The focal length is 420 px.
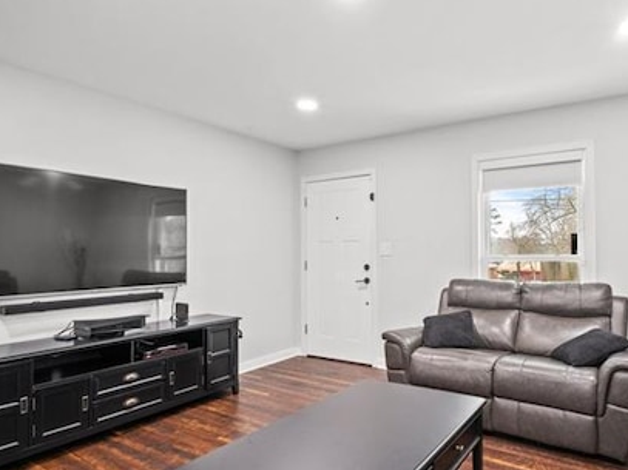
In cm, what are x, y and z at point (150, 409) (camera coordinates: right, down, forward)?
(-118, 131, 332)

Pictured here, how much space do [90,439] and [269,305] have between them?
220cm

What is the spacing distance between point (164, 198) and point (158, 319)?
1.07 metres

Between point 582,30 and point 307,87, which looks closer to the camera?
point 582,30

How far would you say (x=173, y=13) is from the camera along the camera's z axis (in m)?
2.42

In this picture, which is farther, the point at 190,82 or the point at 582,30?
the point at 190,82

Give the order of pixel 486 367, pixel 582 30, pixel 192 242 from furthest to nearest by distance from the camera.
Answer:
pixel 192 242 → pixel 486 367 → pixel 582 30

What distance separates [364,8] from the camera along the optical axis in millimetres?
2219

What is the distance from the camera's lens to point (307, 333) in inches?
206

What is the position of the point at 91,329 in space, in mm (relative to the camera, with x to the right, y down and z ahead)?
(-1478, 648, 3111)

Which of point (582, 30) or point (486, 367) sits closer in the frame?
point (582, 30)

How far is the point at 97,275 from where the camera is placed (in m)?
3.48

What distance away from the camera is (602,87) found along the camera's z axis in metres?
3.01

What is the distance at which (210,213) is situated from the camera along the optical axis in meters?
4.42

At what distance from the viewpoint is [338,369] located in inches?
180

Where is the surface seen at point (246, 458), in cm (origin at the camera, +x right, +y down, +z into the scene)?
(-24, 85, 163)

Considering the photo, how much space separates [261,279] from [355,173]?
1624 millimetres

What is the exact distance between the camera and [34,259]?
10.4ft

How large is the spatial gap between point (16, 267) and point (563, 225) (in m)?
4.20

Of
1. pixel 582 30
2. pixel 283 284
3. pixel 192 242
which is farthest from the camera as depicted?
pixel 283 284

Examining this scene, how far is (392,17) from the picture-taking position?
229 centimetres

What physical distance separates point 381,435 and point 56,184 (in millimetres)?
2844

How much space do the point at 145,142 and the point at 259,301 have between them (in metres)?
2.00
